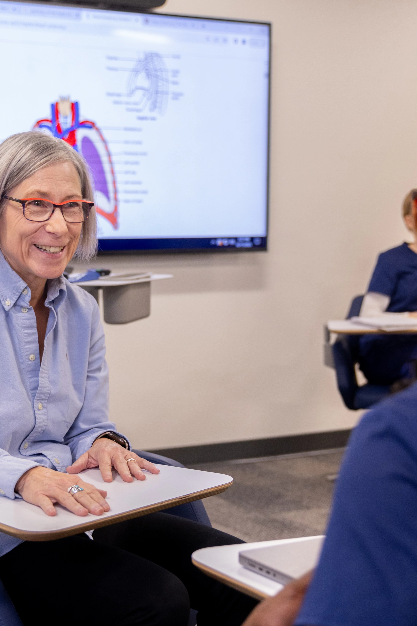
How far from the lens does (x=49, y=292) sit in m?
2.13

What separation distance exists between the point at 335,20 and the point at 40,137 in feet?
11.3

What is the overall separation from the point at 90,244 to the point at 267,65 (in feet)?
9.58

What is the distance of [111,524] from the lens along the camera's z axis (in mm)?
1725

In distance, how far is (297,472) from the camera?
4963 mm

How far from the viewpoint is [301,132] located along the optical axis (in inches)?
204

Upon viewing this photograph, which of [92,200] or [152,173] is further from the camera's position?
[152,173]

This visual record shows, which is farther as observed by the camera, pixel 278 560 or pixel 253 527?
pixel 253 527

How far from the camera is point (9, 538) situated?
1.83 metres

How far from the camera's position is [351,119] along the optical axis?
534 cm

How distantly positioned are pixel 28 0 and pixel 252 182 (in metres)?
1.33

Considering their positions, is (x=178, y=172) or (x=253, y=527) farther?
(x=178, y=172)

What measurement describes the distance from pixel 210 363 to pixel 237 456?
0.51 metres

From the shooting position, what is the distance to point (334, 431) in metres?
5.45

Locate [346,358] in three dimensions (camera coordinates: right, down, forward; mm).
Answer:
(607, 202, 4494)

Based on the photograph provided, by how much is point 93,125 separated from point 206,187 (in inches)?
24.4

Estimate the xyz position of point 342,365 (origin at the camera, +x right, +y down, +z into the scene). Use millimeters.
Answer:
(589, 229, 4497)

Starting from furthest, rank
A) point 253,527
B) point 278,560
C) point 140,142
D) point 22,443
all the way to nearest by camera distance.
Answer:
point 140,142
point 253,527
point 22,443
point 278,560

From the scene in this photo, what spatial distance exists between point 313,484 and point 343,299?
1.11 meters

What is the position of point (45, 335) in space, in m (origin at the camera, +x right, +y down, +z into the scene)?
(-0.33, 0.05, 2.09)

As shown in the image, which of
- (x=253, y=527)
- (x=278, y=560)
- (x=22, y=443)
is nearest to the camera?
(x=278, y=560)

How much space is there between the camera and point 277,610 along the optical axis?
1.05 meters

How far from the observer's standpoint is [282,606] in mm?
1058
